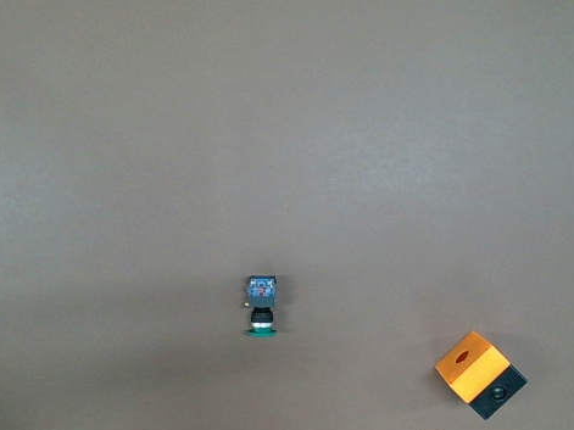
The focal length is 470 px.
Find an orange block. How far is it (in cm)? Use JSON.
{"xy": [474, 363], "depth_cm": 56.9}
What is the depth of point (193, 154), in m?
0.61
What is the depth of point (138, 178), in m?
0.62
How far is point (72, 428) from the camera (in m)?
0.67
